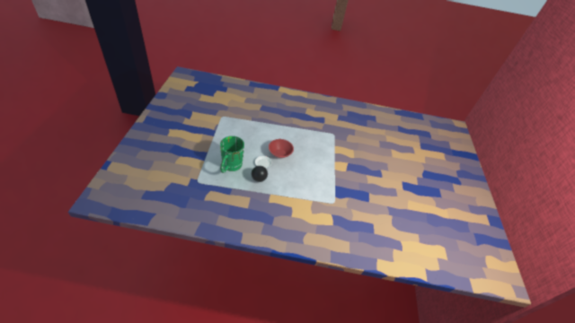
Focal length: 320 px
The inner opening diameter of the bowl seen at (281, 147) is 3.4 inches.
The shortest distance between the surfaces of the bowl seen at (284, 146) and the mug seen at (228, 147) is 3.8 inches.
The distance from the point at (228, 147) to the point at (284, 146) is 8.3 inches.
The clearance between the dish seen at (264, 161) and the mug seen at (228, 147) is 1.7 inches.
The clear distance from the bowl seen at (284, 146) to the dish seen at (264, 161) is 0.7 inches.
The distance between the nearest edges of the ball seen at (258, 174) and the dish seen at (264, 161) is 0.7 inches.
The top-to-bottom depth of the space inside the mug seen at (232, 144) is 3.8 inches.
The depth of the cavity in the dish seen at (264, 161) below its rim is 0.3 inches.
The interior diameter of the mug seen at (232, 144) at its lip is 3.0 inches.
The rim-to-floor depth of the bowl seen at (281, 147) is 1.2 inches.
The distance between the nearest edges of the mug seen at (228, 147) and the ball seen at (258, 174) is 1.9 inches.
